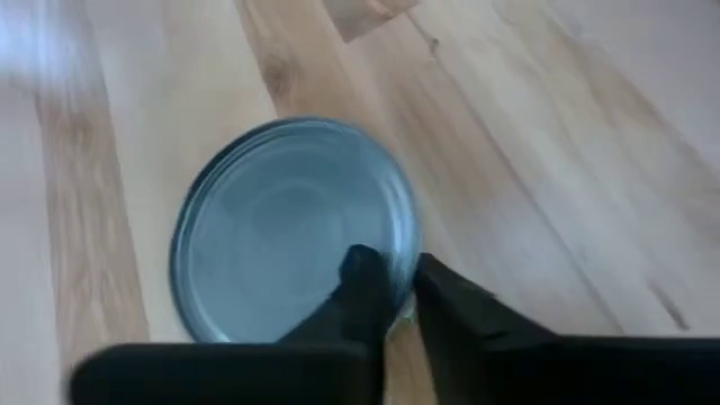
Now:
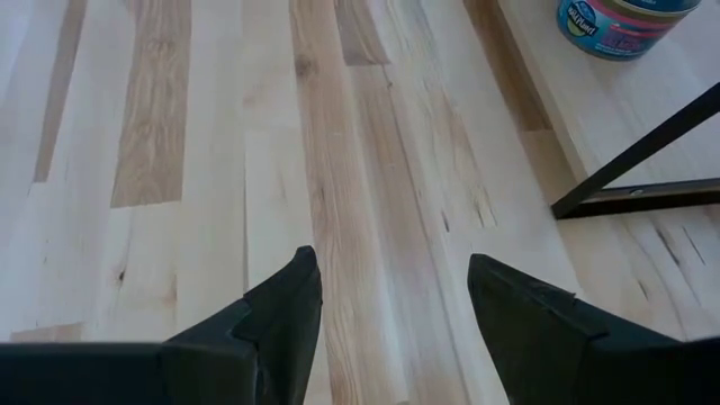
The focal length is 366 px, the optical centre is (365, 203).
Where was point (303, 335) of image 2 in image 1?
on the gripper
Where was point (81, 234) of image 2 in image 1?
out of view
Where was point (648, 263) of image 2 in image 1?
out of view
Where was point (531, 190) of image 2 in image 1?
out of view
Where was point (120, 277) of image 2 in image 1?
out of view
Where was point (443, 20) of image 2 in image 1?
out of view
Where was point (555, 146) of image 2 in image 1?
out of view
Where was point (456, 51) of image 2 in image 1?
out of view
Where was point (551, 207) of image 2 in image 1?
out of view
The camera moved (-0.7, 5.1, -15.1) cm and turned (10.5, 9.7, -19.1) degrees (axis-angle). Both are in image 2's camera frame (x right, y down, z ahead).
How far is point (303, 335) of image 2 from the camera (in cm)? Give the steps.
Same point in image 1: it moves with the camera, so can't triangulate
Estimated depth ≈ 8.2 cm
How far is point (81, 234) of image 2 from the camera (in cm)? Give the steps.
Same point in image 1: out of view, so can't triangulate
Estimated depth ≈ 23.6 cm
